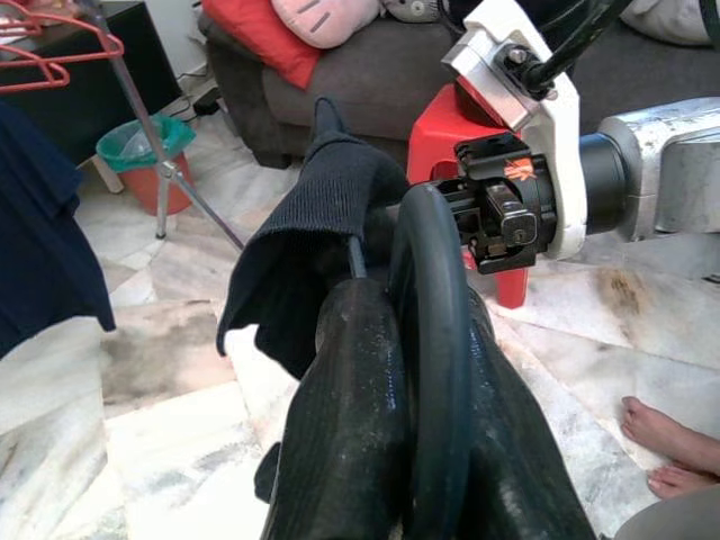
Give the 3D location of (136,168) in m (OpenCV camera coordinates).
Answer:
(-0.706, -0.316, 1.396)

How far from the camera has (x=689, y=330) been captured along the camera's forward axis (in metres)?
1.044

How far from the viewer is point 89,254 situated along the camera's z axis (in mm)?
972

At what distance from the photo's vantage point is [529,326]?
3.627 ft

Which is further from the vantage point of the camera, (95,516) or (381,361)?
(95,516)

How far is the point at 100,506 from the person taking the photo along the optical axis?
90.3 centimetres

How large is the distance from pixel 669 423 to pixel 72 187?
1192 millimetres

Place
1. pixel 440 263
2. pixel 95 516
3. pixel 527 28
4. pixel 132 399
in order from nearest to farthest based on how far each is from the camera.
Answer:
pixel 440 263 < pixel 527 28 < pixel 95 516 < pixel 132 399

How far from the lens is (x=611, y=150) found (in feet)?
0.681

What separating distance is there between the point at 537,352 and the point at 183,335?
2.886 feet

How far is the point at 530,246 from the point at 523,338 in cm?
95.1

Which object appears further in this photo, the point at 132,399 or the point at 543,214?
the point at 132,399

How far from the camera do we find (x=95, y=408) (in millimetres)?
1056

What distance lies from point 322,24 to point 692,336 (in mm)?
1216

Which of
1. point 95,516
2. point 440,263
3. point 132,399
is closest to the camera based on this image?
point 440,263

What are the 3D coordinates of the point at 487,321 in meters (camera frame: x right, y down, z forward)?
(0.022, 0.009, 0.079)

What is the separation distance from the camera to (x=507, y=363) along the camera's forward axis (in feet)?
0.234

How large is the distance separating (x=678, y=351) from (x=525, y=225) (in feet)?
3.496

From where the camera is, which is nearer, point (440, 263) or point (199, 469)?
point (440, 263)

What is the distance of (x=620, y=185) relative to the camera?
8.17 inches

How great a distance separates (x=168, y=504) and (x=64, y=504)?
0.728ft

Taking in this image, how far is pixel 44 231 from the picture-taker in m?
0.857

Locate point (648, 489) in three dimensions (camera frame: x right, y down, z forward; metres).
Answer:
(0.525, 0.407, 0.833)
